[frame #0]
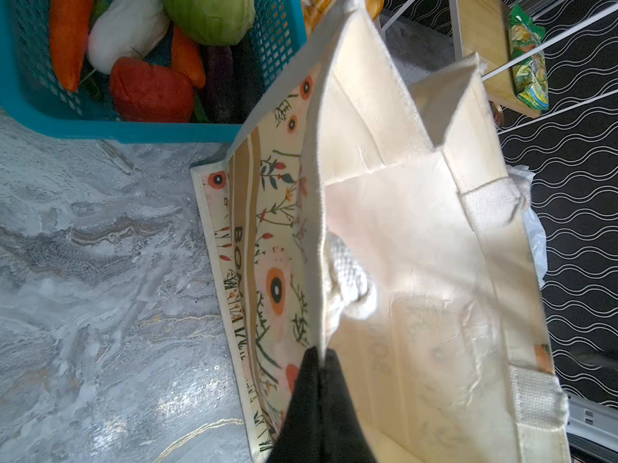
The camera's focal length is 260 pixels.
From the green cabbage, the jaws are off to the right as seen in the photo.
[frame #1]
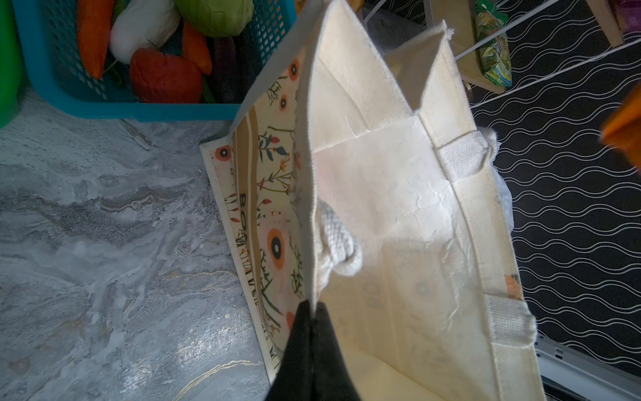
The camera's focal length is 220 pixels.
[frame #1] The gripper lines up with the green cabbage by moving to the left.
